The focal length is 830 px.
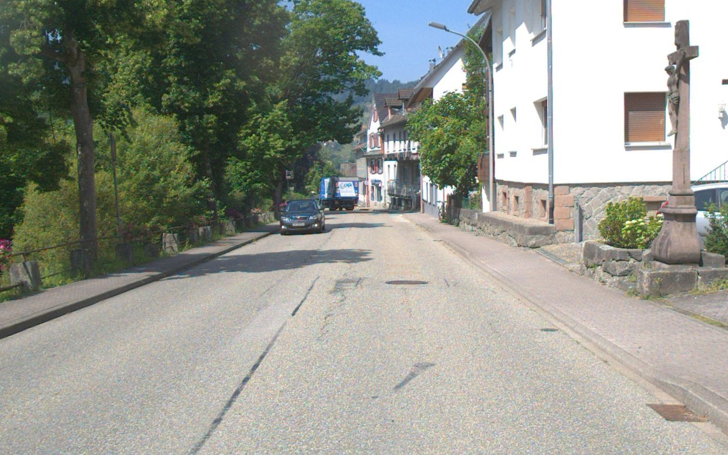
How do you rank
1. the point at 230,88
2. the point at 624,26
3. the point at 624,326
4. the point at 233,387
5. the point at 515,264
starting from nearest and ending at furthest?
the point at 233,387
the point at 624,326
the point at 515,264
the point at 624,26
the point at 230,88

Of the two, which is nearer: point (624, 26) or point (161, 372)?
point (161, 372)

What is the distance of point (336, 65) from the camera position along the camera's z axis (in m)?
65.8

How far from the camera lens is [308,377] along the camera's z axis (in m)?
7.31

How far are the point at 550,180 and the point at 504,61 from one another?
741cm

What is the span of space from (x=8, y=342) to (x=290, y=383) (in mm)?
4850

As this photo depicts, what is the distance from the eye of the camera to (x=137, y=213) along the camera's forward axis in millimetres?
25551

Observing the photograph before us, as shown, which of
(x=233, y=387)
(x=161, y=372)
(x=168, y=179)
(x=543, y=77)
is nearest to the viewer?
(x=233, y=387)

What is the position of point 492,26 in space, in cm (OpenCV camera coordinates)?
(480, -717, 3071)

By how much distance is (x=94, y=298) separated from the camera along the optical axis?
13.9 meters

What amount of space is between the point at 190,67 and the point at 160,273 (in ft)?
58.1

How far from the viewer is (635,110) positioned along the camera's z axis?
2107cm

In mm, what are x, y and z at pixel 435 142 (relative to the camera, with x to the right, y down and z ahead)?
(3174, -3572, 36553)

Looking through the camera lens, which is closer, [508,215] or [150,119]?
[508,215]

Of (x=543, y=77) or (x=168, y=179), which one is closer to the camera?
(x=543, y=77)

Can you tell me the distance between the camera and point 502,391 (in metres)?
6.67

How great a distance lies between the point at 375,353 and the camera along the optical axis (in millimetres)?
8434

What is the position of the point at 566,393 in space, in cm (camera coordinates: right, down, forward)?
(163, 128, 664)

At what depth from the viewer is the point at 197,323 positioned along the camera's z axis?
35.9ft

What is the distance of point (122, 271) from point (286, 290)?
576cm

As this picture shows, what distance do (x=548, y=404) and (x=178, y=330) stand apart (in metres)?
5.48

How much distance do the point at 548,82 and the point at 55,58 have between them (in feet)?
38.9

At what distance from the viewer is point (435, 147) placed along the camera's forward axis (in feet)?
119
